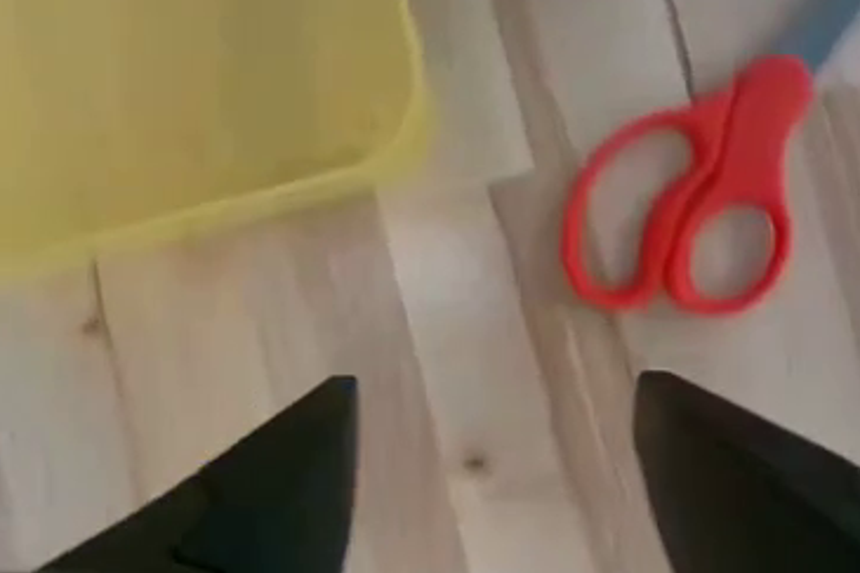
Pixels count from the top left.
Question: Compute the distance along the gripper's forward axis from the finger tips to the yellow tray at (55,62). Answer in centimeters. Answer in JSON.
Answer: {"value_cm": 14.3}

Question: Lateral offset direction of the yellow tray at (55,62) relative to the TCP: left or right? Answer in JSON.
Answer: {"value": "left"}

